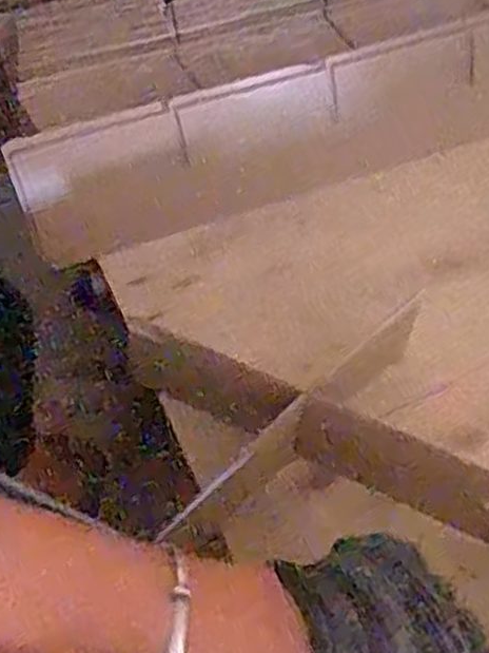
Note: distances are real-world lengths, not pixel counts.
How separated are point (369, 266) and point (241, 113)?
163 millimetres

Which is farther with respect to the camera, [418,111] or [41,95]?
[418,111]

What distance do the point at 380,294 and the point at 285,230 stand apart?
9.5 centimetres

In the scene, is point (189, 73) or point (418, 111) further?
point (418, 111)

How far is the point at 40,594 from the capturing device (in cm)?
33.2

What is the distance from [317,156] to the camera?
25.44 inches

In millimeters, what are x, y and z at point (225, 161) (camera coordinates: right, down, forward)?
(-16, -133, 627)

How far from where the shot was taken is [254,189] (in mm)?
649

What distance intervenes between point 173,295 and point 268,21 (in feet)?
0.764

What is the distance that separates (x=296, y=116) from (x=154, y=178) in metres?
0.124

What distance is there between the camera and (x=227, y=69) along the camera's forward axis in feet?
1.936

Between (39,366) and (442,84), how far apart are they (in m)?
0.393

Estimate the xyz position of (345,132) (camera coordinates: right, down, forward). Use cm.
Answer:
(8.3, -16.0, 63.8)

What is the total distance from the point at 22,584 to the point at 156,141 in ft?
1.196

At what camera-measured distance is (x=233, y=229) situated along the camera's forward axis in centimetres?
65.4

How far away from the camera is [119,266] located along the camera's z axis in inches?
25.04

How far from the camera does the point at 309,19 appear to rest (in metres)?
0.617

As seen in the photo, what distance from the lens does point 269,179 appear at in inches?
25.47

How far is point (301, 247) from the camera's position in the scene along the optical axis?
2.134 ft

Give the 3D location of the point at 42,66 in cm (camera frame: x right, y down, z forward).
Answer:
(-15.6, -20.1, 59.8)
